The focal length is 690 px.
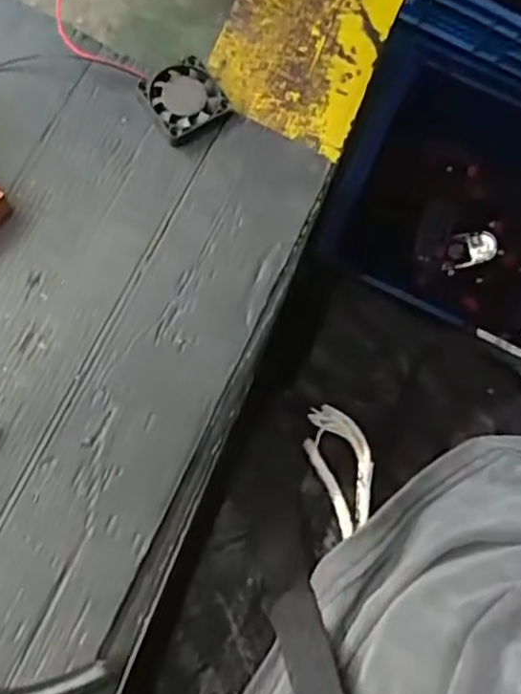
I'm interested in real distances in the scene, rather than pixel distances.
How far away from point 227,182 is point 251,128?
3.4 centimetres

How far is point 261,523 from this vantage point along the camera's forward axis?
41.7 cm

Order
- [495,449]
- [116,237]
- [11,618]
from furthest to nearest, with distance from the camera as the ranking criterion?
1. [495,449]
2. [116,237]
3. [11,618]

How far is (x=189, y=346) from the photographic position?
0.348 m

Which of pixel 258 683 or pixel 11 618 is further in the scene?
pixel 258 683

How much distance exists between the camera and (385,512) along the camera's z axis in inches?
17.01

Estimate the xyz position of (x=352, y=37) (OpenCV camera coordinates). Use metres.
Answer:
(0.053, -0.180, 0.390)

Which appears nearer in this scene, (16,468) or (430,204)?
(16,468)

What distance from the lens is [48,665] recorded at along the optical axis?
1.032ft

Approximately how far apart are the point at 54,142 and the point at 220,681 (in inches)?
11.67

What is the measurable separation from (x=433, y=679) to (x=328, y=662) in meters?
0.049

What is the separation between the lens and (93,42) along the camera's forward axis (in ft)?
1.202

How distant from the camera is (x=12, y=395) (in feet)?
1.094

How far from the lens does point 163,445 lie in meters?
0.339

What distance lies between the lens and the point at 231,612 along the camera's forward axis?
39.8 cm

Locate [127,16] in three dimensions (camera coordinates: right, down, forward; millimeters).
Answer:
(-77, -193, 379)

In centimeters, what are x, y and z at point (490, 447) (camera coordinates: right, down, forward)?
(15.0, 6.4, 49.3)

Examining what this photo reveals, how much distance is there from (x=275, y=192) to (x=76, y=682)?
0.248 m

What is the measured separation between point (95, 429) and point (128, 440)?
17 millimetres

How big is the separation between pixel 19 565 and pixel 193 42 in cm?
28.8

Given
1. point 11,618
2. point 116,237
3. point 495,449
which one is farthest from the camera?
point 495,449

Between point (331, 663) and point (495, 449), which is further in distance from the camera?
point (495, 449)

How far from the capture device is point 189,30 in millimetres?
379
